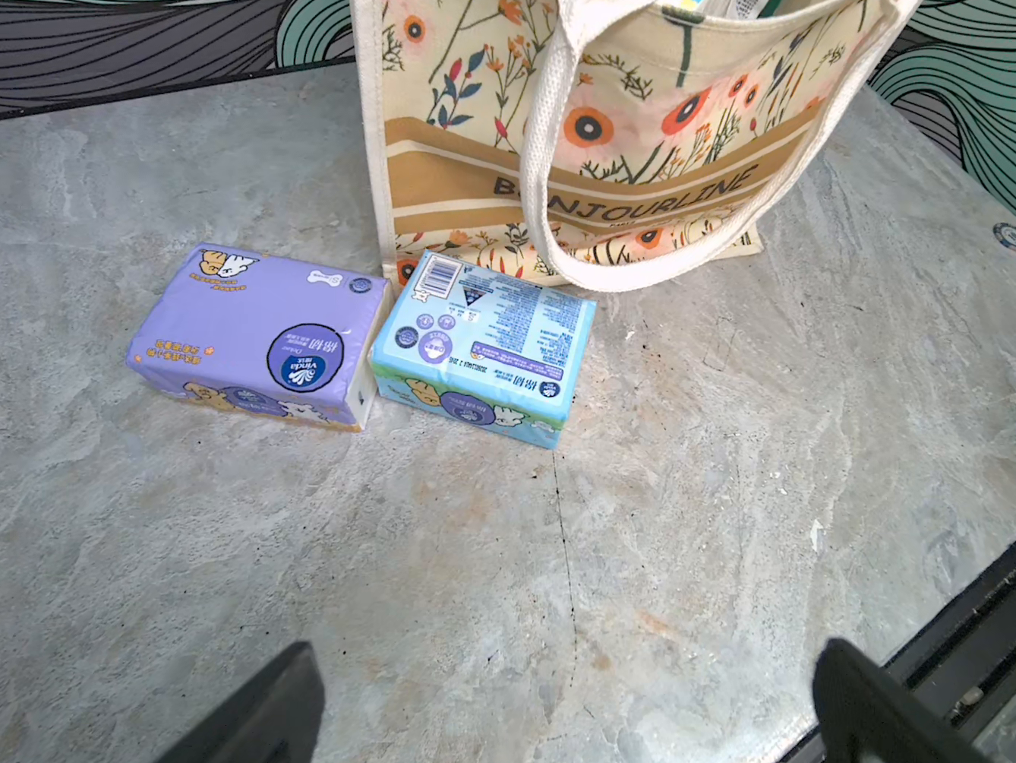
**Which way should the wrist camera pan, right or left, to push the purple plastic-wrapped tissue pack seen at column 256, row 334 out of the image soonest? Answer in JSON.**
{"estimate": "right"}

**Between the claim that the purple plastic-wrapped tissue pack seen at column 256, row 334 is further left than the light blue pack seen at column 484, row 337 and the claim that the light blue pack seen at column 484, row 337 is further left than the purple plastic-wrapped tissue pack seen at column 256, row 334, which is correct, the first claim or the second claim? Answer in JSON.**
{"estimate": "the first claim"}

